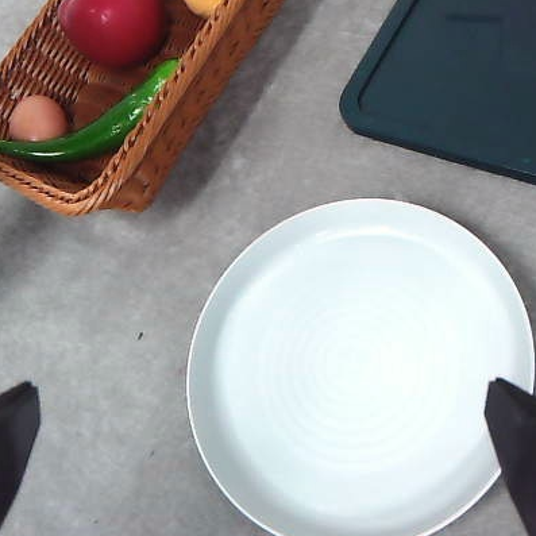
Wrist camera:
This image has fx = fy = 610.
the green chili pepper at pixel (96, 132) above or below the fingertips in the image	above
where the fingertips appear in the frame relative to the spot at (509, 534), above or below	above
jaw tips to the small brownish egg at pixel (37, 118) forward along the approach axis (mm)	379
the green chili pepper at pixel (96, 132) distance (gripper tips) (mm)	372
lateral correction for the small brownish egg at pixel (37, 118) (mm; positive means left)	176
